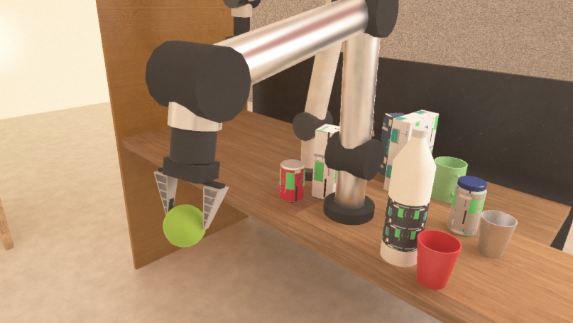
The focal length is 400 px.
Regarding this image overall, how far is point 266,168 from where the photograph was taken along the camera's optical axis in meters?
1.388

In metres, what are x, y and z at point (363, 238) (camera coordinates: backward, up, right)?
(-0.994, -0.193, 0.194)

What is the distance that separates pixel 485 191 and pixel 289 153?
2.413 feet

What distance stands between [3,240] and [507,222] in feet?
7.240

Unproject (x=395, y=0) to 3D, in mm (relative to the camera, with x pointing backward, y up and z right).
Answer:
(-876, 354, 240)

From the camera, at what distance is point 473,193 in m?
0.966

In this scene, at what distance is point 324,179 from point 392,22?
469 mm

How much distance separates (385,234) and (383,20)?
46.9 cm

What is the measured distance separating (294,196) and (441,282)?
0.468m

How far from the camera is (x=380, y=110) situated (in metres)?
1.619

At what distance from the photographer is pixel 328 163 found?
3.441ft

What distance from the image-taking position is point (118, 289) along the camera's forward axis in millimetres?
1740

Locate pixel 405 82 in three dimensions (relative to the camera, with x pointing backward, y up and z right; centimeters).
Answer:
(-151.5, 29.9, 45.2)

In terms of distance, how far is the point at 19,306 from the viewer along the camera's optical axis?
5.333 feet

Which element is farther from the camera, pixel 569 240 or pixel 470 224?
pixel 569 240

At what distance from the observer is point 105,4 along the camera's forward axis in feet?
4.730

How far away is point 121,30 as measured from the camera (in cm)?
150.8

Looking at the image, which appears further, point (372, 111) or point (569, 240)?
point (569, 240)

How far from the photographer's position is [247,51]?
1.999 feet

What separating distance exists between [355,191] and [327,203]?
0.088 meters
